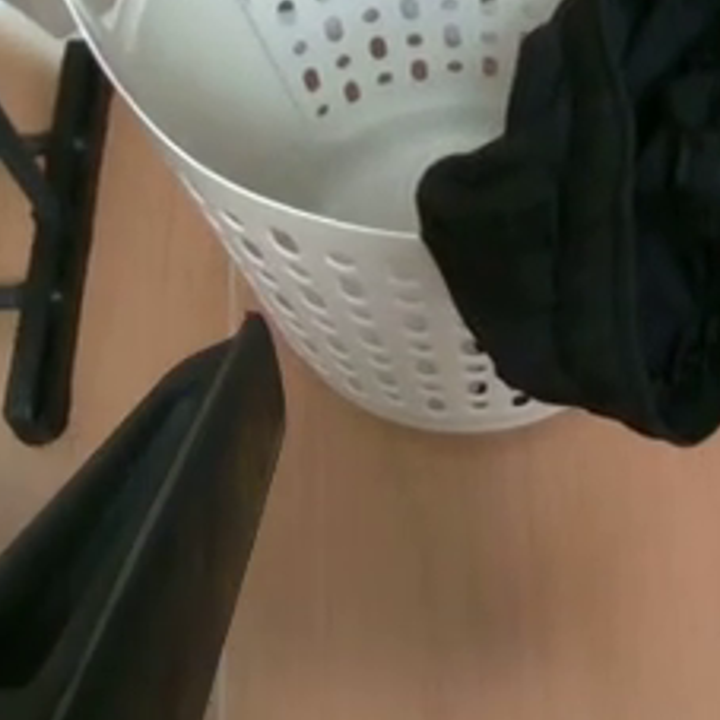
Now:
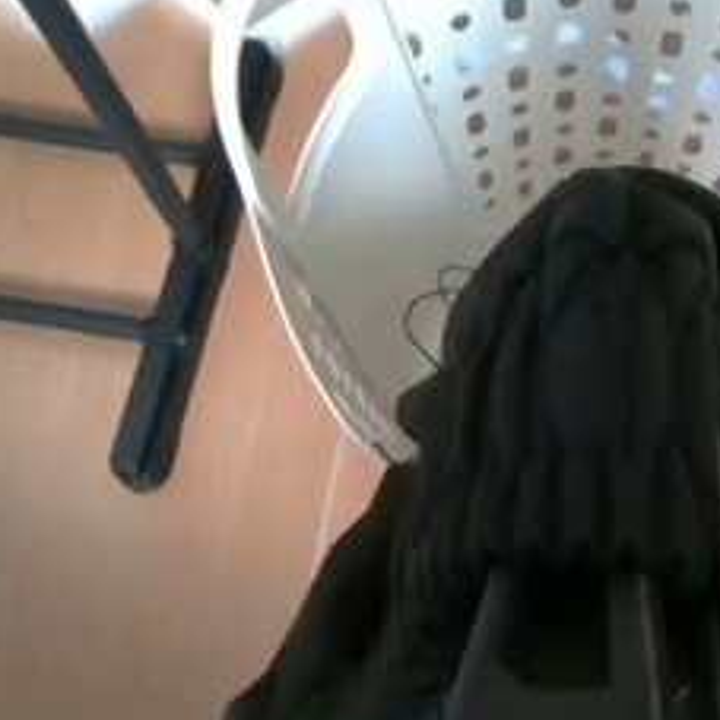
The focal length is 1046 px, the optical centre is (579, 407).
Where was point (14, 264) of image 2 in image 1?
out of view
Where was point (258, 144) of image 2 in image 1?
[101, 127]
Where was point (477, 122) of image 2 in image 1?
[288, 8]
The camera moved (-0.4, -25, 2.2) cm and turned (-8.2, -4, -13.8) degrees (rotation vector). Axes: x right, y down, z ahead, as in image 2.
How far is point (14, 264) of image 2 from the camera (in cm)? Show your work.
In image 1: out of view, so can't triangulate
Depth by eye ≈ 86.2 cm
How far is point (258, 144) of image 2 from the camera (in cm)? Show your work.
In image 1: (101, 127)
Lens distortion: small
Corrected for the turn = (101, 127) rotated by (8.2, 4, 13.8) degrees = (262, -133)
Shift in y = -133 - 144 = -277 px
Pixels from centre = -133 - 407 = -540 px
Depth = (focal length × move down - pixels from centre × move ahead) / shift = (1046 × (-25) - (-540) × 2.2) / (-277) = (-26150 - (-1188)) / (-277) = -24962 / (-277) = 90.1 cm
